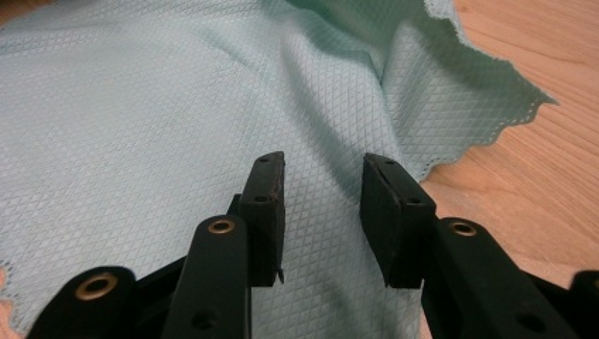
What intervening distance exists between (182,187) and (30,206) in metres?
0.054

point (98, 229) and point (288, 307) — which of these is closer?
point (288, 307)

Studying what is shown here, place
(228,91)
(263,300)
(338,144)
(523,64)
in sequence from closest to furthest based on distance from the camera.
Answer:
1. (263,300)
2. (338,144)
3. (228,91)
4. (523,64)

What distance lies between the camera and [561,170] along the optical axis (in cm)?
12.2

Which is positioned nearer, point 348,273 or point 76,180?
point 348,273

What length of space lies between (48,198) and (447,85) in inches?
5.82

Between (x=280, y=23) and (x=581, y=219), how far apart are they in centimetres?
15.8

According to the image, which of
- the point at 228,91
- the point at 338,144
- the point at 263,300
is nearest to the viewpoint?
the point at 263,300

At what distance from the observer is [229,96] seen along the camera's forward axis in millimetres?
129

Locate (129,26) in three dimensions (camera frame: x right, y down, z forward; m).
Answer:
(-0.090, -0.076, 0.162)

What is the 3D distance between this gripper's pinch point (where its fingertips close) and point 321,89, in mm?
37

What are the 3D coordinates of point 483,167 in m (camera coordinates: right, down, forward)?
(0.074, -0.001, 0.122)

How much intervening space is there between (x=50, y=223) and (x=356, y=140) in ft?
0.361

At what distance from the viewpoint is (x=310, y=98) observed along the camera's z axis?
0.117m

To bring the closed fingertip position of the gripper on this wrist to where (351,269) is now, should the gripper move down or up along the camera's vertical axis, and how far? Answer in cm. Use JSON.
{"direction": "down", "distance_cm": 2.2}

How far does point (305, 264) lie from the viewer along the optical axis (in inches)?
3.43

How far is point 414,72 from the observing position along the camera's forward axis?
11.3cm

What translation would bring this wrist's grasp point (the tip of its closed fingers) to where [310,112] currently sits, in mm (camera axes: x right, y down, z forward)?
(-5, -28, 3)

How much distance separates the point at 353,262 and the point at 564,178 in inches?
3.83

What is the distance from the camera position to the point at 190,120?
13.0cm

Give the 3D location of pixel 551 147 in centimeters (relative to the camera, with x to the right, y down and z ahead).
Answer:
(10.6, -0.9, 12.8)

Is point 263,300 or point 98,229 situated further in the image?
point 98,229

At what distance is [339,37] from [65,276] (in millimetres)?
147

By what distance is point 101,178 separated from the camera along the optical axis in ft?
0.380

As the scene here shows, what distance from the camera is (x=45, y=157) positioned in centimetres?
12.1

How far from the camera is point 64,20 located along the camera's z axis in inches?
6.48

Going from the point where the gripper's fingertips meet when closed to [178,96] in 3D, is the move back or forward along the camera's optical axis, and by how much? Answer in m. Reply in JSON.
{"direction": "forward", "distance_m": 0.025}
